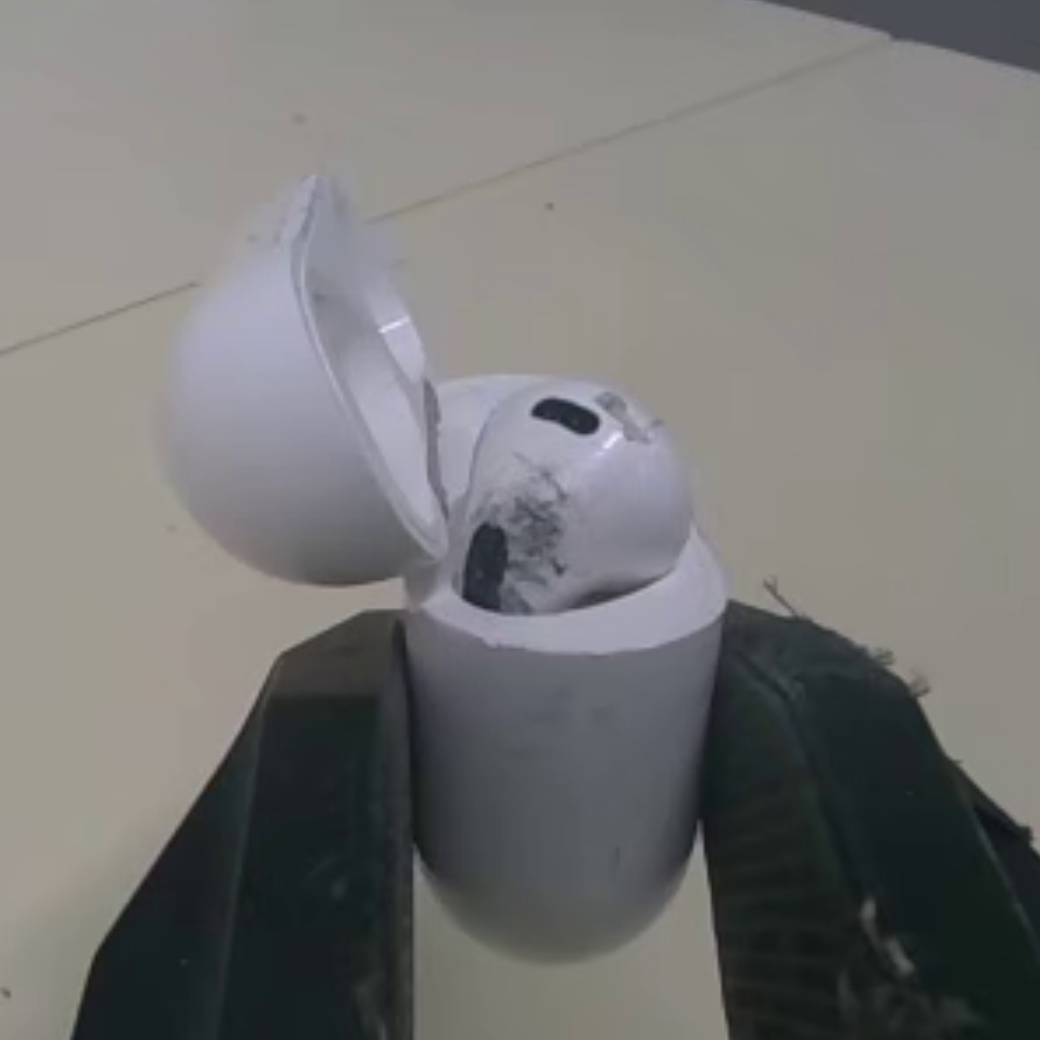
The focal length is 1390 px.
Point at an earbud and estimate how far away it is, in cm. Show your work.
Pixel: (569, 520)
Edge pixels: (463, 498), (691, 498)
Size in pixels = 691 - 463 = 228 px
Actual size ≈ 1.4 cm
Distance = focal length × actual size / size in pixels = 1390 × 1.4 / 228 = 8.5 cm
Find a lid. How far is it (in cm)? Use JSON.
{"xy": [295, 418], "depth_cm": 7.7}
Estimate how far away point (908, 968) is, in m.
0.062
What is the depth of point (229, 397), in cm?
7.8
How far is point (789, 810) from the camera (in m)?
0.071
